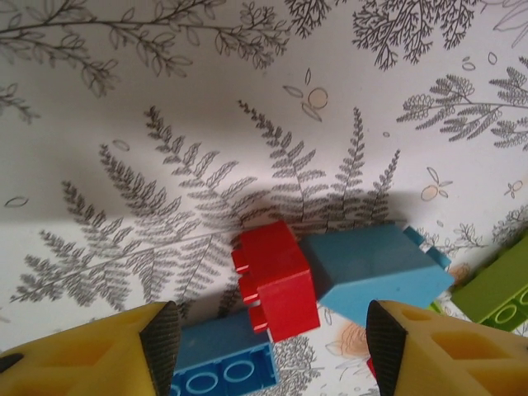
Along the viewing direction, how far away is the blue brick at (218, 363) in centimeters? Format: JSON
{"result_cm": 13.7}
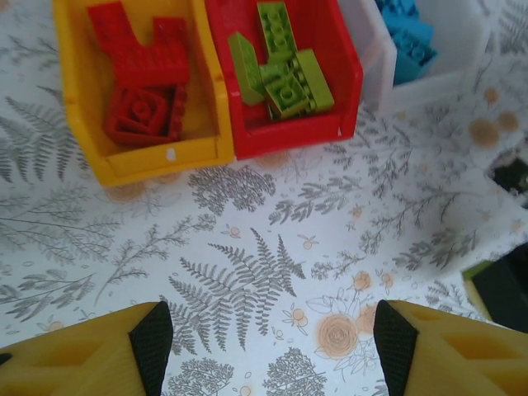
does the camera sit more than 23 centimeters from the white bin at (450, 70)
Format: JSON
{"result": true}
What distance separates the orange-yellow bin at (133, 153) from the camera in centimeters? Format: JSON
{"result_cm": 27.0}
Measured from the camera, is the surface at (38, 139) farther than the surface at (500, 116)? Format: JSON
{"result": false}
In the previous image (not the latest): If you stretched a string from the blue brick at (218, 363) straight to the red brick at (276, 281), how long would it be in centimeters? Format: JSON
{"result_cm": 5.9}
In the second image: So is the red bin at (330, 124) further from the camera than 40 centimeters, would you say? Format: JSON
{"result": false}
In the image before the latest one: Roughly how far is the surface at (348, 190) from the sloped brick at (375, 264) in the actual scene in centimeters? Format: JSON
{"result_cm": 3.2}
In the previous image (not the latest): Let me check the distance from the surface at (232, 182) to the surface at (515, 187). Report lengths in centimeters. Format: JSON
{"result_cm": 14.3}
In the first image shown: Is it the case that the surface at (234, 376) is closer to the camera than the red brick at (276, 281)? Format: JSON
{"result": false}
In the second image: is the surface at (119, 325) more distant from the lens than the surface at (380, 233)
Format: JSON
{"result": false}
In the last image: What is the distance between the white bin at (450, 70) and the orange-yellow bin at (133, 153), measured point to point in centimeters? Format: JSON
{"result_cm": 34.9}
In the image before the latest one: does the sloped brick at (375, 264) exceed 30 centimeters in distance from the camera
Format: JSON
{"result": false}
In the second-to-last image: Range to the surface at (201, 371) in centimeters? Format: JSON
{"result_cm": 13.1}
